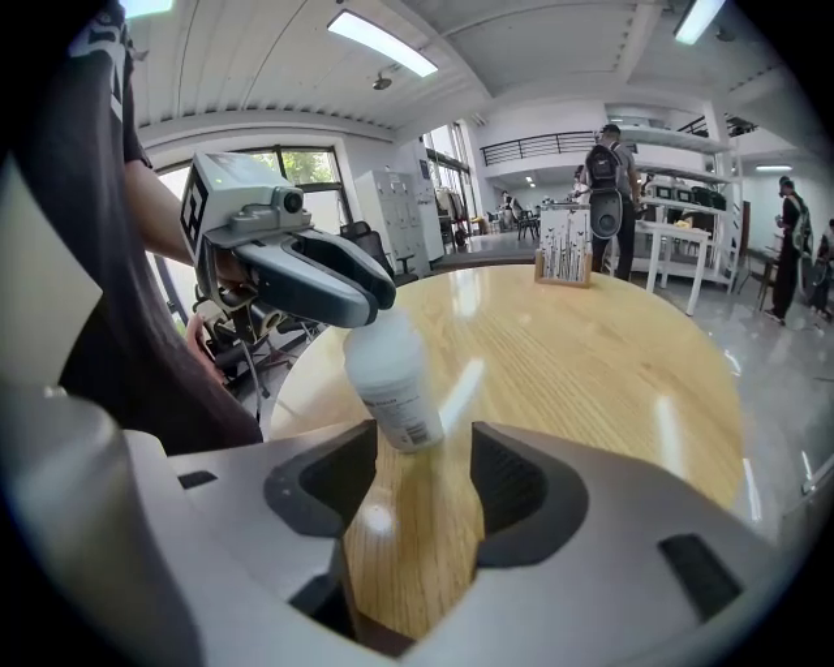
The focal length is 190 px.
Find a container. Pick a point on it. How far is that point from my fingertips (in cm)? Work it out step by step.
Where the fingertips would meet: at (410, 420), depth ≈ 10.7 cm
Container: at (391, 371), depth ≈ 9.7 cm
Ahead = object depth − fingertip depth = 9.7 − 10.7 = -1.0 cm
Right of the fingertips ≈ -0.9 cm
Down from the fingertips ≈ -3.1 cm
Total distance = √(ahead² + right² + down²) = √((-1.0)² + (-0.9)² + (-3.1)²) = 3.4 cm
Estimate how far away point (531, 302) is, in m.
0.29
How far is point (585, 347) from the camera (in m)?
0.18
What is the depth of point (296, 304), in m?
0.10
